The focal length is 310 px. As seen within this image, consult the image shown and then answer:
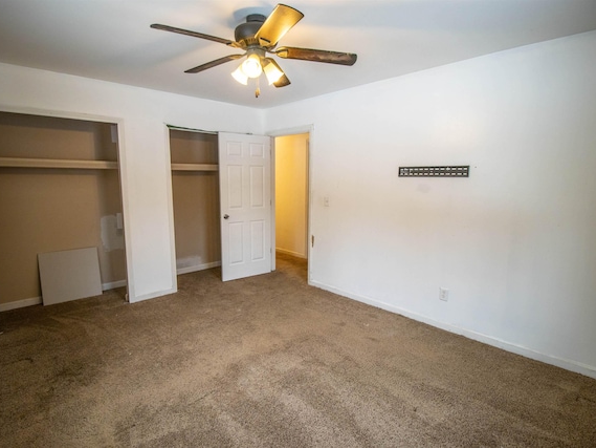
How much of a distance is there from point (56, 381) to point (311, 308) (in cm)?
230

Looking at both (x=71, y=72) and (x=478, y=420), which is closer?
(x=478, y=420)

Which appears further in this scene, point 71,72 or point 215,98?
point 215,98

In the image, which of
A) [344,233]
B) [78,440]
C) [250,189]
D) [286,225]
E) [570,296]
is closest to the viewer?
[78,440]

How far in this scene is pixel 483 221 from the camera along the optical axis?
108 inches

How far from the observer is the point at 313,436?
175 centimetres

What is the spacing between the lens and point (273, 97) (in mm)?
3898

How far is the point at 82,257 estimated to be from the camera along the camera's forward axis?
148 inches

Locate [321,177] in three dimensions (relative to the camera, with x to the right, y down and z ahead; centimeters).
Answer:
(29, -58, 396)

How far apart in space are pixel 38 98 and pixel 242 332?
2.95 meters

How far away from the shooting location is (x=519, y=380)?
2301 millimetres

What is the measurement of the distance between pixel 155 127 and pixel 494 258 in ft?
12.2

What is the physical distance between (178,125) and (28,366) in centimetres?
280

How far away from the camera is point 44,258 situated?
3.53 m

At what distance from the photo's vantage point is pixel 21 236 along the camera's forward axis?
339 centimetres

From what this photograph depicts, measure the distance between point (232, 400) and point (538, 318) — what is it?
2.42 meters

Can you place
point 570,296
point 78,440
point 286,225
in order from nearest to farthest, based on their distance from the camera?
point 78,440 → point 570,296 → point 286,225

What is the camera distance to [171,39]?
225 centimetres

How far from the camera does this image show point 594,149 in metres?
2.23

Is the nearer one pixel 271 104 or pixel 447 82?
pixel 447 82

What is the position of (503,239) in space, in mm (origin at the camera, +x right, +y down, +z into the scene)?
(1696, 129, 2646)

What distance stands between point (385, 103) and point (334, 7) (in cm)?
156

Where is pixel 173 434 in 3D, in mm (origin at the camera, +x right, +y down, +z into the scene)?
(-707, 1190, 1744)
